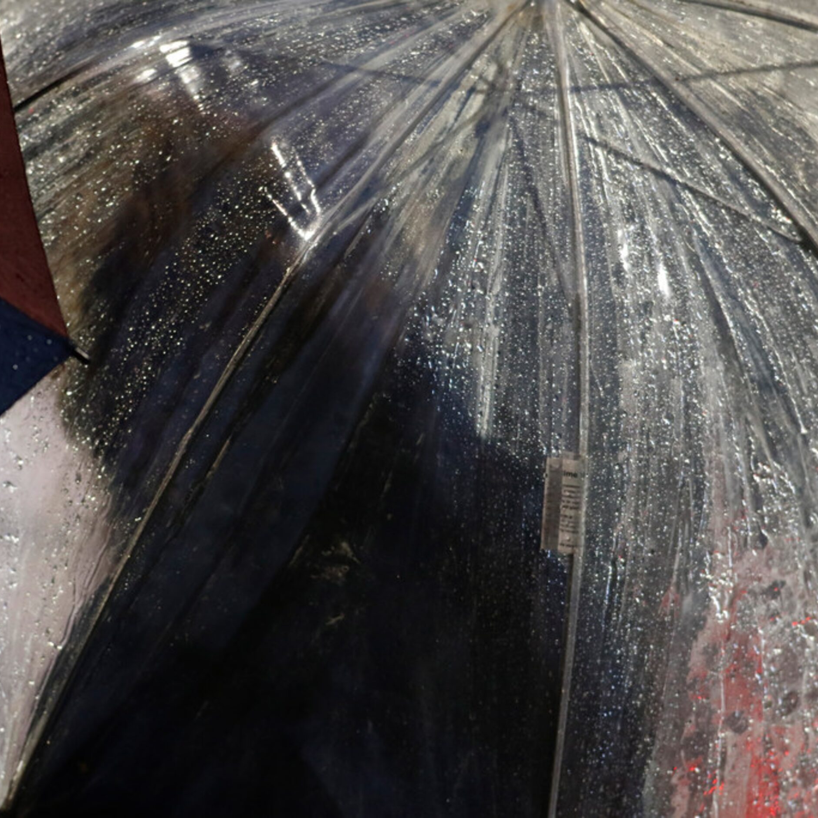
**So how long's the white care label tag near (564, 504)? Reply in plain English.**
Judging from the image, the white care label tag near (564, 504) is about 0.058m long.

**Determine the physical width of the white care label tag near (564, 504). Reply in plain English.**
A gripper closing on the white care label tag near (564, 504) needs an opening of about 0.024m.

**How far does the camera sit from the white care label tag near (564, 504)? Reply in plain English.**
Relative to the camera, the white care label tag near (564, 504) sits at a depth of 1.007m.

